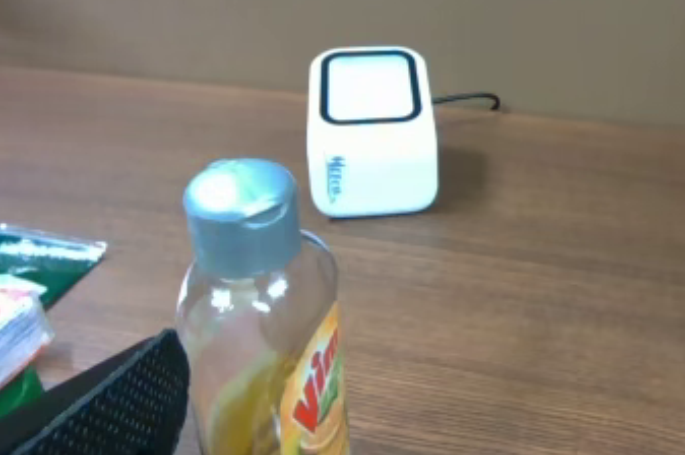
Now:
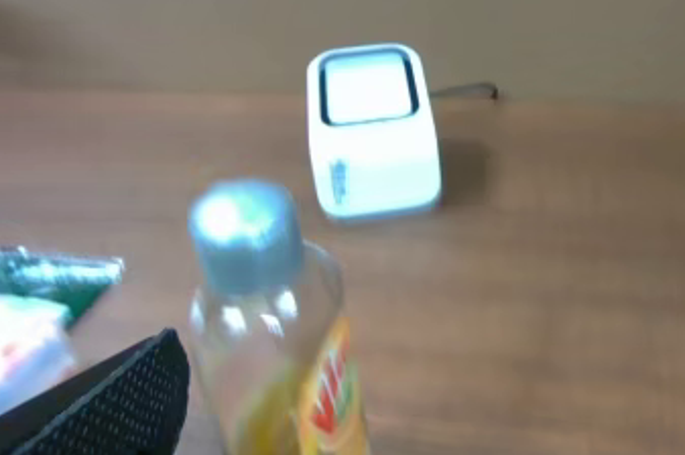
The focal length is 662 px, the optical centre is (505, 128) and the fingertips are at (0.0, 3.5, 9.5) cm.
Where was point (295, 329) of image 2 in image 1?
[284, 318]
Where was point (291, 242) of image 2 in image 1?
[290, 226]
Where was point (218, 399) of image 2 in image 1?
[198, 386]
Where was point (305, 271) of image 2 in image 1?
[301, 258]
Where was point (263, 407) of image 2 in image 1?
[244, 397]
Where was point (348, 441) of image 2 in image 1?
[330, 441]
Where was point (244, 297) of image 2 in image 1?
[236, 281]
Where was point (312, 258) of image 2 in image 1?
[308, 246]
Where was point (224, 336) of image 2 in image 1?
[210, 319]
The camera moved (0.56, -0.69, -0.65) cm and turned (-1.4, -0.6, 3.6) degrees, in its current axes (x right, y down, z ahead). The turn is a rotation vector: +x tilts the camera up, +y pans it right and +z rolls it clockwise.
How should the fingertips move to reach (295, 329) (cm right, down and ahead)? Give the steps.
Match in image 1: (284, 318)
Lens distortion: small
With the camera's turn undone = (284, 318) rotated by (1.4, 0.6, -3.6) degrees = (305, 313)
Disparity in y = 313 − 329 = -16 px
Pixels from centre = 313 − 128 = 185 px
Depth = (focal length × move down − pixels from centre × move ahead) ÷ disparity = (662 × (-0.69) − 185 × (-0.65)) ÷ (-16) = (-456.78 − (-120.25)) ÷ (-16) = -336.53 ÷ (-16) = 21.0 cm
Right of the camera = (x − centre x) × depth ÷ focal length = (295 − 505) × 21.0 ÷ 662 = -6.7 cm
Down from the camera = (y − centre y) × depth ÷ focal length = (329 − 128) × 21.0 ÷ 662 = 6.4 cm
From the fingertips = (right, down, depth) − fingertips = (-6.7, 6.4, 21.0) − (0.0, 3.5, 9.5) = (-6.7, 2.9, 11.5) cm
Between the fingers? no
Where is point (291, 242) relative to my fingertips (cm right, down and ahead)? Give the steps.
Match in image 1: (290, 226)
Lens distortion: small
With the camera's turn undone = (290, 226) rotated by (1.4, 0.6, -3.6) degrees = (304, 222)
Disparity in y = 222 − 242 = -20 px
Pixels from centre = 222 − 128 = 94 px
Depth = (focal length × move down − pixels from centre × move ahead) ÷ disparity = (662 × (-0.69) − 94 × (-0.65)) ÷ (-20) = (-456.78 − (-61.1)) ÷ (-20) = -395.68 ÷ (-20) = 19.8 cm
Right of the camera = (x − centre x) × depth ÷ focal length = (291 − 505) × 19.8 ÷ 662 = -6.4 cm
Down from the camera = (y − centre y) × depth ÷ focal length = (242 − 128) × 19.8 ÷ 662 = 3.4 cm
From the fingertips = (right, down, depth) − fingertips = (-6.4, 3.4, 19.8) − (0.0, 3.5, 9.5) = (-6.4, -0.1, 10.3) cm
Between the fingers? no
